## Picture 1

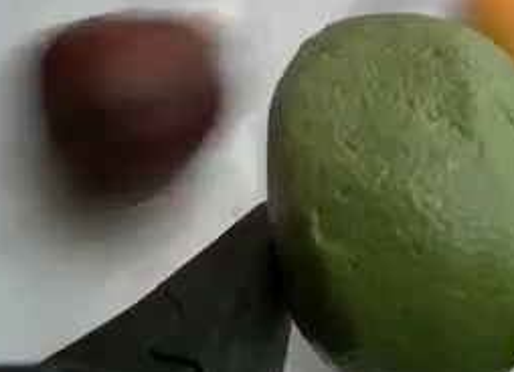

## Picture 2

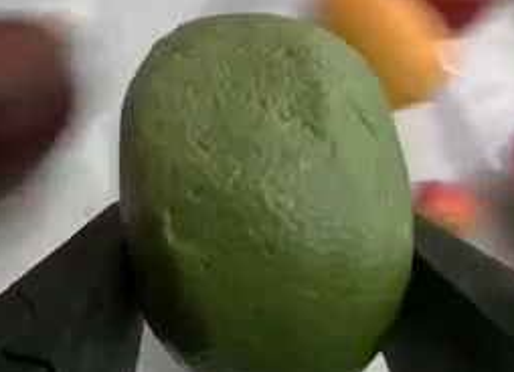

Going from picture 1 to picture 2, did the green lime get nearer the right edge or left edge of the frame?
left edge
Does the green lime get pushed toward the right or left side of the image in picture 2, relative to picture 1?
left
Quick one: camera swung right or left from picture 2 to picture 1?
left
